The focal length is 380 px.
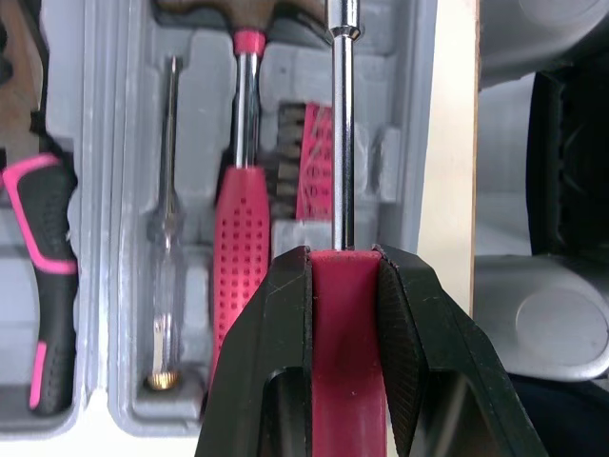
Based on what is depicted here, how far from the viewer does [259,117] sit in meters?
0.153

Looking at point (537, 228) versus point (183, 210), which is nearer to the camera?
point (183, 210)

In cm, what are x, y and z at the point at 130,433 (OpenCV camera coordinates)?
(-6.9, 8.0, 14.5)

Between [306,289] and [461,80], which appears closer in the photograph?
[306,289]

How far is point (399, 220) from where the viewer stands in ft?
0.519

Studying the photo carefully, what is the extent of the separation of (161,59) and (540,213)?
34.9 centimetres

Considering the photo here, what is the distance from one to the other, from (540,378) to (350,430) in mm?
268

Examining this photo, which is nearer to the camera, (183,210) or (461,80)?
(183,210)

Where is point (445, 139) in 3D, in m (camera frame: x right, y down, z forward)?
(0.065, -0.041, 0.176)

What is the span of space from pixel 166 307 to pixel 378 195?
0.326 feet

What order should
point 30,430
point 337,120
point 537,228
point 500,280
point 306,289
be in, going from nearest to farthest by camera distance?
1. point 306,289
2. point 337,120
3. point 30,430
4. point 500,280
5. point 537,228

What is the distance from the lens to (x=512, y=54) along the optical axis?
297 mm

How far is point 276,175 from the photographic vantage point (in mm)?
155

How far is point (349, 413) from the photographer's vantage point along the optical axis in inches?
3.26

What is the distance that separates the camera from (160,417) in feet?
0.485

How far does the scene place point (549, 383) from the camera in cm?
29.2

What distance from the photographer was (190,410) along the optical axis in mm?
151

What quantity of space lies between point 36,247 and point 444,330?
14.3 centimetres

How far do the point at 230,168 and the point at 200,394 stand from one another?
3.73 inches

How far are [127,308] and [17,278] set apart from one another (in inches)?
1.72

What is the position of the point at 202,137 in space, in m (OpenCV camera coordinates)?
(-0.041, -0.035, 0.147)

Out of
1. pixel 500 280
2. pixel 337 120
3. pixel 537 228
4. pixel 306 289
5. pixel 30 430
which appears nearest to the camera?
pixel 306 289

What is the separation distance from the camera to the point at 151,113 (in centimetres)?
14.3
